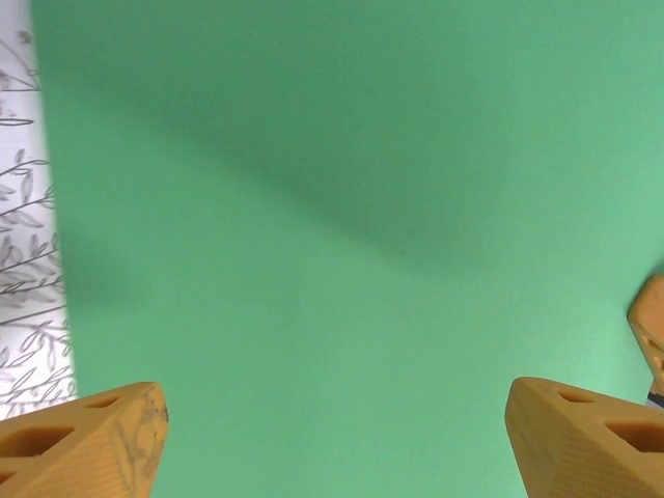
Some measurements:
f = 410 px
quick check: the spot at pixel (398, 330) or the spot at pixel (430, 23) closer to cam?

The spot at pixel (430, 23)

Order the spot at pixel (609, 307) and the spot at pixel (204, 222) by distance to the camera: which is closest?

The spot at pixel (204, 222)

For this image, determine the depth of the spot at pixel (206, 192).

0.110 m

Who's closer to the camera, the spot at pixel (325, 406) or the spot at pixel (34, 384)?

The spot at pixel (34, 384)

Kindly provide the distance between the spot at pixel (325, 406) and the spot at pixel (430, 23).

0.120 m

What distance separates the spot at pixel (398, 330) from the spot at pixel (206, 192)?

0.072 m

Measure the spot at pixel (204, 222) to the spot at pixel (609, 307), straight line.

0.141 m

